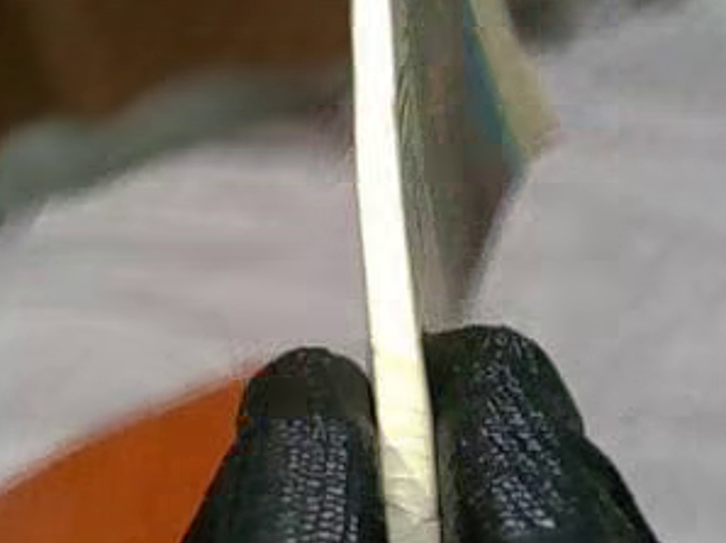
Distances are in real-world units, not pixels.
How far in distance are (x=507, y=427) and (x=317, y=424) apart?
14 millimetres

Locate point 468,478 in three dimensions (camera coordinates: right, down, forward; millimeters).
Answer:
(7, 15, 69)

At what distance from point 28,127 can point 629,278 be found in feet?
1.95

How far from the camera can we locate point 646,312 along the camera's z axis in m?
0.66

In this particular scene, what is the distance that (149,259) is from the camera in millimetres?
856

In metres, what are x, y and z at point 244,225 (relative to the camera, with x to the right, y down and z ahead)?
(-0.106, -0.041, 0.875)

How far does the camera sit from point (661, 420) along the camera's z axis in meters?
0.57

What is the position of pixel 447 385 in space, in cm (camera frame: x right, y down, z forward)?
(0.7, 0.9, 7.9)

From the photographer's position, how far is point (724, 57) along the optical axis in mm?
933

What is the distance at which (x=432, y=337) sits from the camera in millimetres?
86

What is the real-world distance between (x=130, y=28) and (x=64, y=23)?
64mm

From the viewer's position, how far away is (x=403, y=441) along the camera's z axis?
7.8 cm

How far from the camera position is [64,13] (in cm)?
89.6

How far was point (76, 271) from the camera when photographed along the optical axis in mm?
861

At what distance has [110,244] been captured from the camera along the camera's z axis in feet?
2.91

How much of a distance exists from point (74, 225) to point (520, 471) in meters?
0.91

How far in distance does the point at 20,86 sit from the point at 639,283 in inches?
23.88
